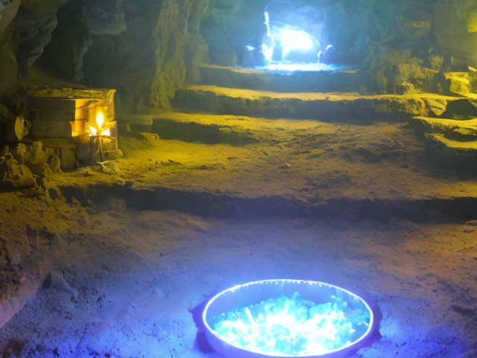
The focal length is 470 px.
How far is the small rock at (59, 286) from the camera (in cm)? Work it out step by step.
Edges: (44, 278), (78, 293)
Physical span: about 31.5 cm
Span in pixels = sqrt((78 - 44)^2 + (293 - 278)^2) = 37 px
Depth = focal length * physical span / span in pixels = 470 * 31.5 / 37 = 400.1 cm
